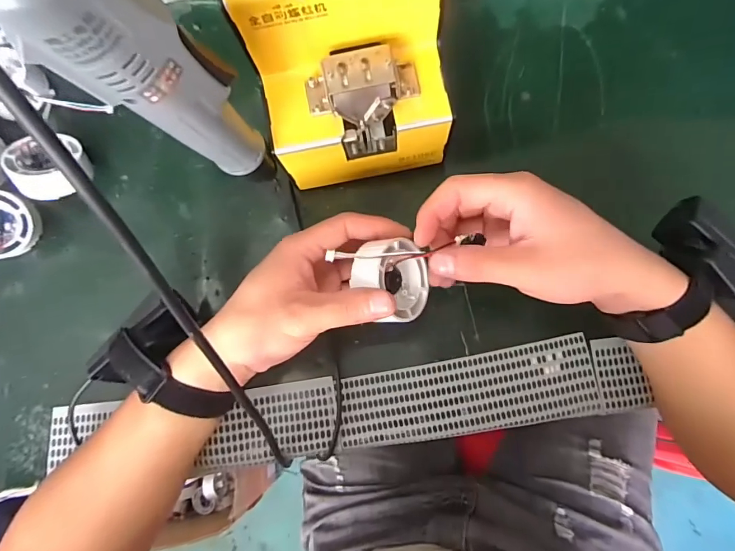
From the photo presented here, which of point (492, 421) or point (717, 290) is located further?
point (492, 421)

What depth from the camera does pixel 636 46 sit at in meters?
0.358

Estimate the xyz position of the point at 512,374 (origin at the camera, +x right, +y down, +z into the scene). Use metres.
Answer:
(0.114, 0.077, 0.322)

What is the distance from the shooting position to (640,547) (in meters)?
0.448

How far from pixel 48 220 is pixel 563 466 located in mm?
588

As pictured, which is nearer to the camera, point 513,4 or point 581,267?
point 581,267

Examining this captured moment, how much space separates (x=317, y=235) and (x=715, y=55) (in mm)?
388

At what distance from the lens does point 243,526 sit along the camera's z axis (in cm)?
102.7

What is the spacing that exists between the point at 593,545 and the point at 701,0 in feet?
1.813

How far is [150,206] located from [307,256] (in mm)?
186

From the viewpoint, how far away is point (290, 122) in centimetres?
28.4

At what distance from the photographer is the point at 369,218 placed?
11.00 inches

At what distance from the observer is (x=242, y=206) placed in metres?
0.354

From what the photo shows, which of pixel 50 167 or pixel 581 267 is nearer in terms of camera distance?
pixel 581 267

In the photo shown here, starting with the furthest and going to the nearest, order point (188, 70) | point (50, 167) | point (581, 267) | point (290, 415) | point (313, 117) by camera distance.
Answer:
point (50, 167)
point (290, 415)
point (313, 117)
point (581, 267)
point (188, 70)

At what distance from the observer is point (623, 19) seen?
363mm

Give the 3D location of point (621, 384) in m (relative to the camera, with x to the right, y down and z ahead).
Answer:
(0.194, 0.083, 0.308)

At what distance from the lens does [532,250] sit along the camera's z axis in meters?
0.236

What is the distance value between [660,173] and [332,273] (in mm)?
279

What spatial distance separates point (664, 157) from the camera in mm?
337

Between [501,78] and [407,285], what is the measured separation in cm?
21.4

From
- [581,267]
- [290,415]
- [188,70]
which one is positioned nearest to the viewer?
[188,70]

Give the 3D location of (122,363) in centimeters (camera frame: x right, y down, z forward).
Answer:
(-15.2, 5.5, 27.3)
